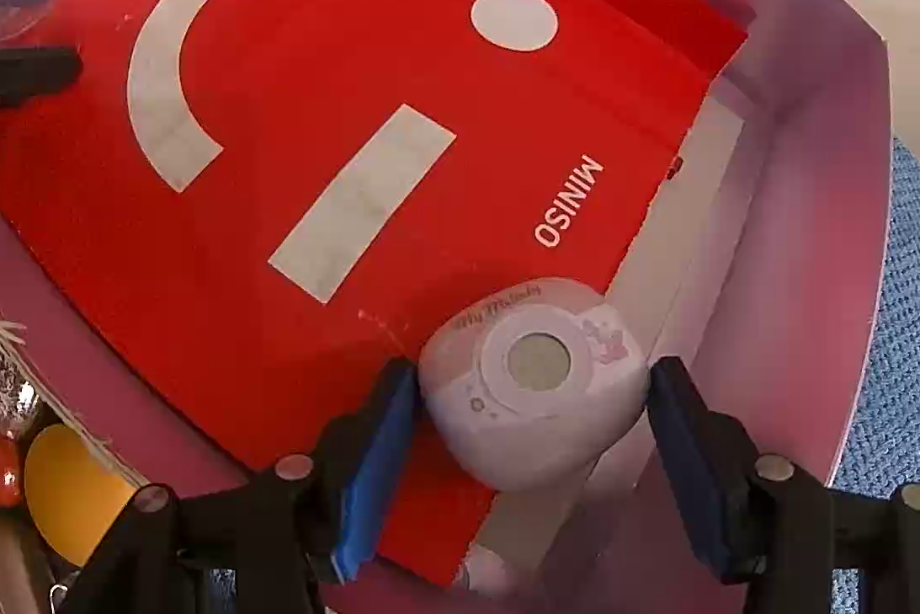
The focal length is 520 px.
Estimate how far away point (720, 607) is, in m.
0.075
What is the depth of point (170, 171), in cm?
12.2
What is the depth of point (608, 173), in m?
0.163
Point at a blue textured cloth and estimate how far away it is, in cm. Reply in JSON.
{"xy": [917, 419], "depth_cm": 18.3}
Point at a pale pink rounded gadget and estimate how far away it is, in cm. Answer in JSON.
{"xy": [534, 381], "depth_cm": 10.4}
